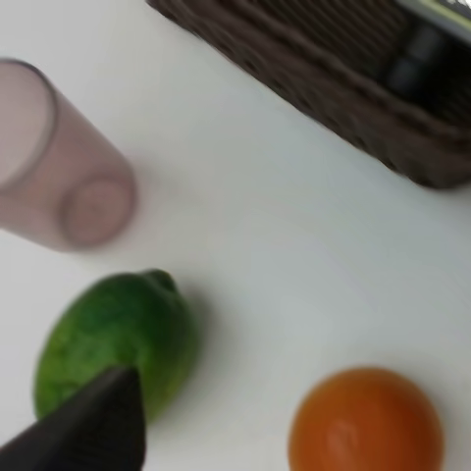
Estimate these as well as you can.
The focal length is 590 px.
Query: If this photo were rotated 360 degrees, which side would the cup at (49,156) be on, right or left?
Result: Left.
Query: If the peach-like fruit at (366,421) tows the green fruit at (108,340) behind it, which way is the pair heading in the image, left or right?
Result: Right.
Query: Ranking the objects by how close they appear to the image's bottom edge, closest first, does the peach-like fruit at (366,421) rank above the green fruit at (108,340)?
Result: Yes.
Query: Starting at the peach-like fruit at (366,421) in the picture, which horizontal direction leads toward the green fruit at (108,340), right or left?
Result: Left.
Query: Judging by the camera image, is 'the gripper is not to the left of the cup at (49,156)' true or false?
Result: True.
